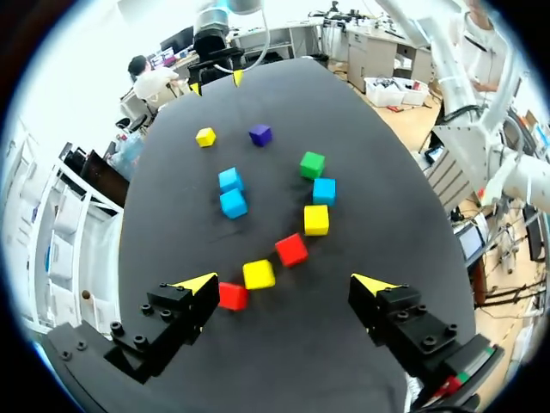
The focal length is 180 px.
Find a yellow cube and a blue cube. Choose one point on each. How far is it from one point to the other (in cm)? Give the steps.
Yellow cube: pixel (315, 214), depth ≈ 23.2 cm
Blue cube: pixel (323, 185), depth ≈ 24.9 cm
Gap across the image ≈ 4.3 cm
Depth gap = 24.9 - 23.2 = 1.7 cm
Total distance = √(gap across the image² + depth gap²) = √(4.3² + 1.7²) = 4.6 cm
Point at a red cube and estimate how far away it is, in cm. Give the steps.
Location: (290, 249)
Opposite edges: (286, 237), (297, 263)
Apparent size = √((297 - 286)² + (263 - 237)²) = 28 px
Physical size ≈ 3.5 cm
Distance from the camera = focal length × physical size / apparent size = 180 × 3.5 / 28 = 22.5 cm
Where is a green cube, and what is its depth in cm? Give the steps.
Location: (312, 165)
Opposite edges: (300, 162), (322, 169)
Apparent size = √((322 - 300)² + (169 - 162)²) = 23 px
Physical size ≈ 3.6 cm
Distance from the camera = focal length × physical size / apparent size = 180 × 3.6 / 23 = 28.2 cm
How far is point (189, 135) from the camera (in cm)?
40.9
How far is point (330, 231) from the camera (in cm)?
24.9
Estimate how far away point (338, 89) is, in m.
0.407
